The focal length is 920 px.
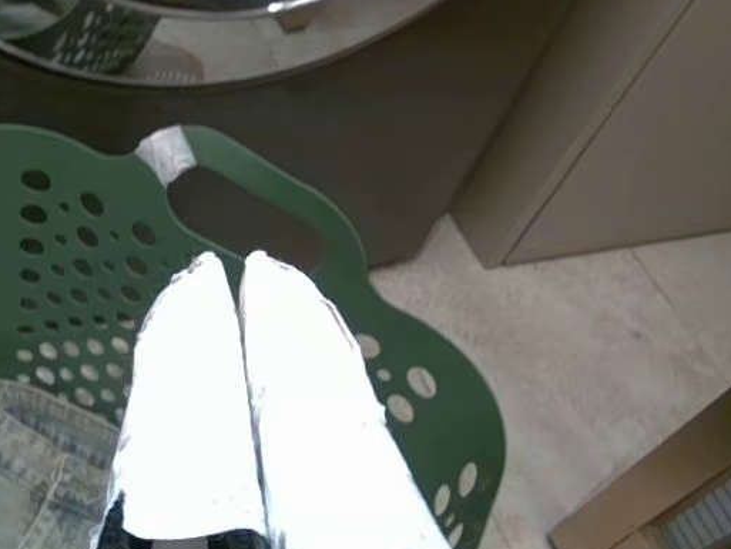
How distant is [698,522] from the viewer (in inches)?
29.80

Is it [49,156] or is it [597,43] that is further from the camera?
[597,43]

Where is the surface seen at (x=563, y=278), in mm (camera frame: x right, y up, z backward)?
(213, -7, -1110)

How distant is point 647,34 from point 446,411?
42.3 centimetres

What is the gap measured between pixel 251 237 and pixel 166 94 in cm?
21.8

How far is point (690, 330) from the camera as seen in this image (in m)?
1.125

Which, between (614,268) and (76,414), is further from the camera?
(614,268)

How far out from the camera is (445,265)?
106.4cm

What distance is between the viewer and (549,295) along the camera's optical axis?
108.6cm

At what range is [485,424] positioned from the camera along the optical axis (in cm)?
56.4

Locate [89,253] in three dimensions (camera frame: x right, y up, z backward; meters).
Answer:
(-0.188, 0.015, -0.610)

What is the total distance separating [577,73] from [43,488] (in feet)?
1.954

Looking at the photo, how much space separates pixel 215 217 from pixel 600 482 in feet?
1.507

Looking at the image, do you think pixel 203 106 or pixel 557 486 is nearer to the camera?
pixel 203 106

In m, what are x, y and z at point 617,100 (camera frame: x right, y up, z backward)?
(0.215, 0.153, -0.899)

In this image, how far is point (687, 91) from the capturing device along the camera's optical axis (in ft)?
3.069

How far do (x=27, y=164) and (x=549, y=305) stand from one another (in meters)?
0.659

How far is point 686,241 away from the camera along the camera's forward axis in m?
1.217

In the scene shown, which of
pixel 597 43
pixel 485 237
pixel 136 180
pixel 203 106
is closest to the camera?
pixel 136 180

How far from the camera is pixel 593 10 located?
33.86 inches

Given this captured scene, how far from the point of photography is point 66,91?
0.609 m

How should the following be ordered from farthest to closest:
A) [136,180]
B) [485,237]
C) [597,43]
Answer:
[485,237] > [597,43] > [136,180]

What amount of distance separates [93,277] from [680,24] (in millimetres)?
528
